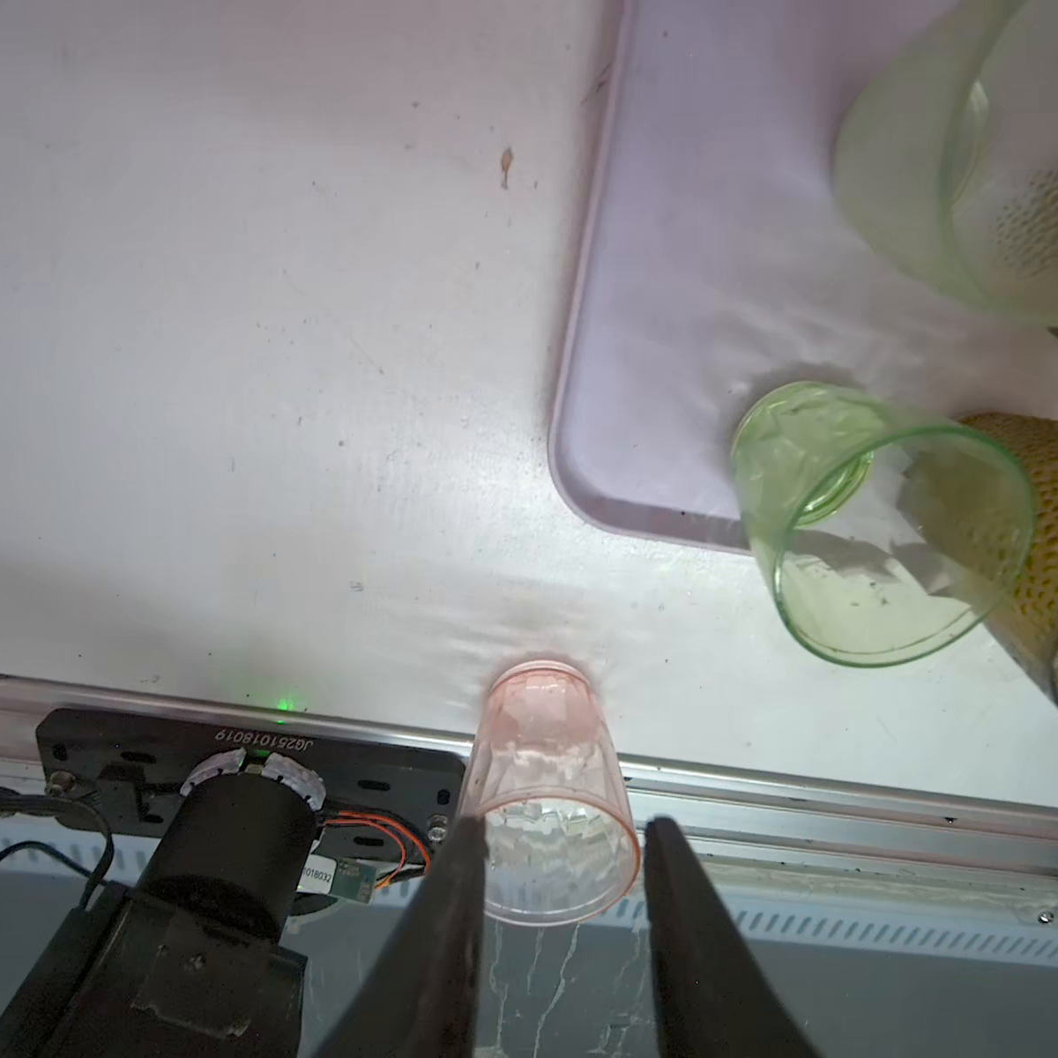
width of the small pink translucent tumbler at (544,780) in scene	6 cm.
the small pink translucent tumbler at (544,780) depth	21 cm.
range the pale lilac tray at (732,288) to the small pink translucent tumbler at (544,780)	18 cm.
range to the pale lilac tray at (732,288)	21 cm.
